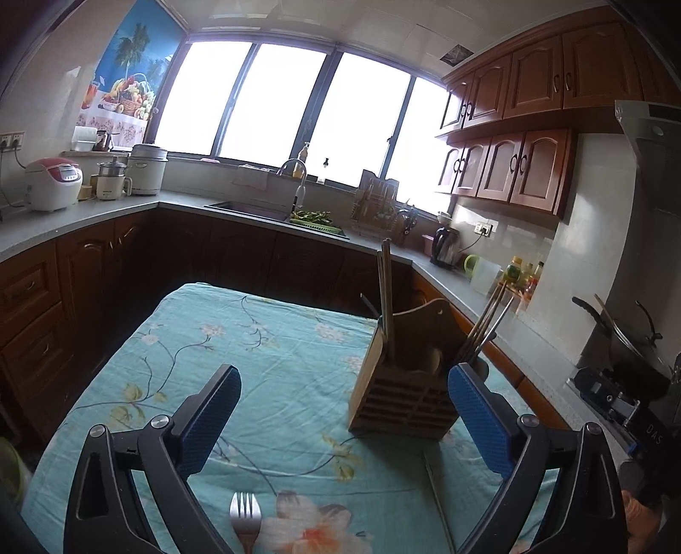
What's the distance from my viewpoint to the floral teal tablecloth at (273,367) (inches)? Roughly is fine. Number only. 14
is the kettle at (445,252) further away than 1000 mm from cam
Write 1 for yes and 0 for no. 1
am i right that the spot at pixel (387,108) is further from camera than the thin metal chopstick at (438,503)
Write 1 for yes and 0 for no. 1
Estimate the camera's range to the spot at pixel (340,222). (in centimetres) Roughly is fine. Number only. 176
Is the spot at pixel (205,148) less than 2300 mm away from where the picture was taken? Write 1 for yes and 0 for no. 1
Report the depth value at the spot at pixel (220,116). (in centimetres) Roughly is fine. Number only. 154
